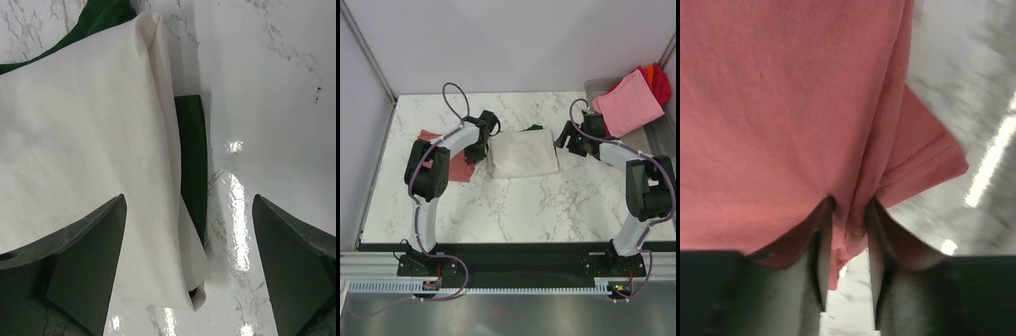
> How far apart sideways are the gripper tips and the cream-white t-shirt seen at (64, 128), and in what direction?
9.9cm left.
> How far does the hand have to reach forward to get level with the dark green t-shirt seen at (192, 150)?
5.6cm.
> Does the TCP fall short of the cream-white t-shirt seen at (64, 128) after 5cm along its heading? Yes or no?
Yes.
